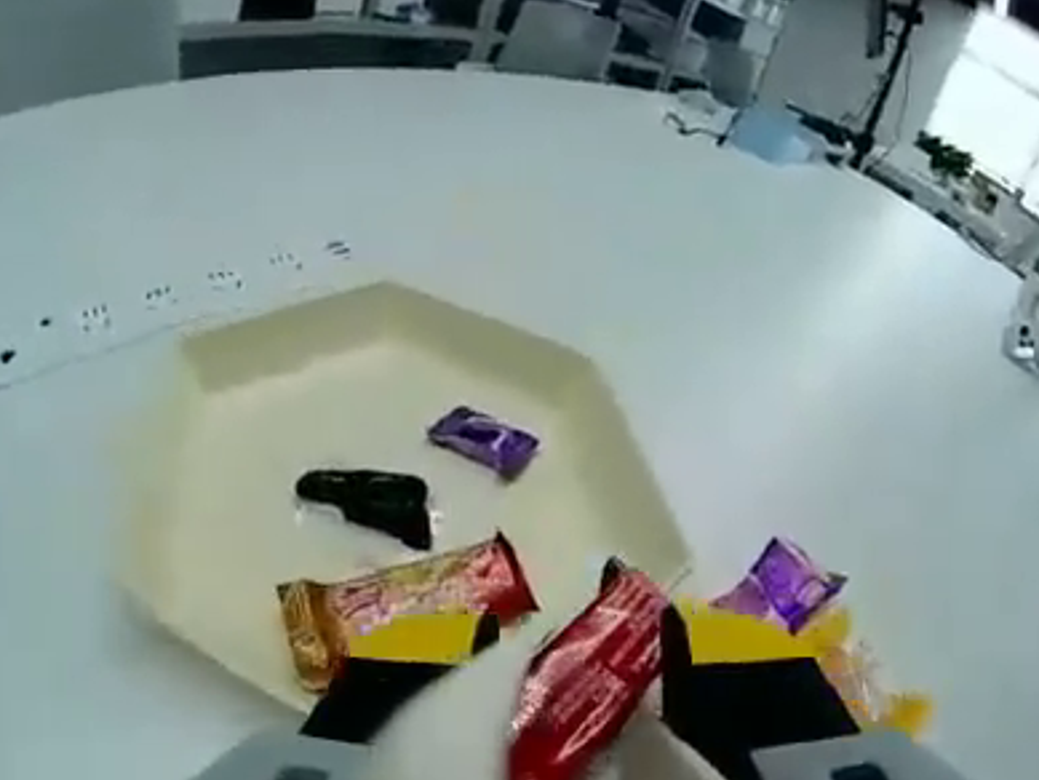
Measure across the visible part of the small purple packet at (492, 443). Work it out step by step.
Physical size: about 4.3 cm
Endpoints: (442, 417), (529, 463)
Size in the image = sqrt((529 - 442)^2 + (463 - 417)^2) = 98 px
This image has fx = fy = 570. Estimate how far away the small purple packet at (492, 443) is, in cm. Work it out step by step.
Distance from the camera = focal length * physical size / size in the image = 570 * 4.3 / 98 = 25.0 cm
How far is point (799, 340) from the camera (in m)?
0.426
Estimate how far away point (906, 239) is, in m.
0.942
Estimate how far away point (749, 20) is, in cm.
340.2
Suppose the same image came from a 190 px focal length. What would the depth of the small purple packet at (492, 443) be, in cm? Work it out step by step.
Distance from the camera = focal length * physical size / size in the image = 190 * 4.3 / 98 = 8.3 cm
